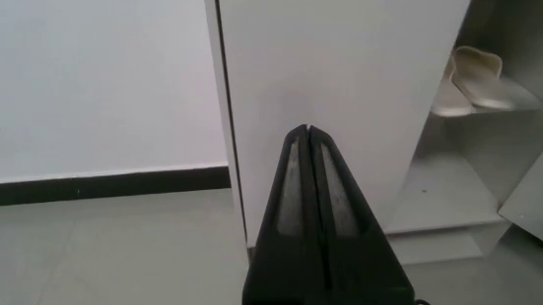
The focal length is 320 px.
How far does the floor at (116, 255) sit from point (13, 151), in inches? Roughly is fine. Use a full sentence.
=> Measured point to point, point (13, 151) and the floor at (116, 255) are 12 inches apart.
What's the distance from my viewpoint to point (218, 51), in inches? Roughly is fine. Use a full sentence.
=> The distance between the lens and point (218, 51) is 12 inches.
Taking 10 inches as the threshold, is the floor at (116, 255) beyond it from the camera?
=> Yes
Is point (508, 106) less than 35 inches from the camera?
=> Yes
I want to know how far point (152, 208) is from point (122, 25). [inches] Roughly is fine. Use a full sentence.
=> The direct distance between point (152, 208) and point (122, 25) works out to 17 inches.
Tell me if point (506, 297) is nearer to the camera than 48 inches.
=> Yes
